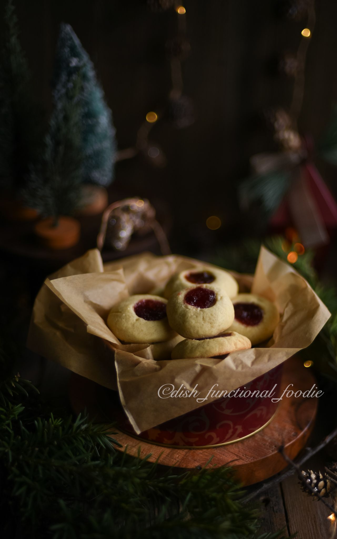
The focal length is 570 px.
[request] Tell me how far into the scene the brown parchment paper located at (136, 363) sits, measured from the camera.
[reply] Roughly 0.389 m.
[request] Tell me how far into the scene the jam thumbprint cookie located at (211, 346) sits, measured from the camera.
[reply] Roughly 0.394 m.
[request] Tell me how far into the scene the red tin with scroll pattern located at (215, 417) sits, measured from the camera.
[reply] Roughly 0.401 m.
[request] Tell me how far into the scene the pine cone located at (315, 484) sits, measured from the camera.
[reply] Roughly 0.388 m.
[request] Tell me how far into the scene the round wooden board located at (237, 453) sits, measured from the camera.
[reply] Roughly 0.411 m.
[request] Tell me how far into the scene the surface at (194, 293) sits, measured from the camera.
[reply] Roughly 0.422 m.
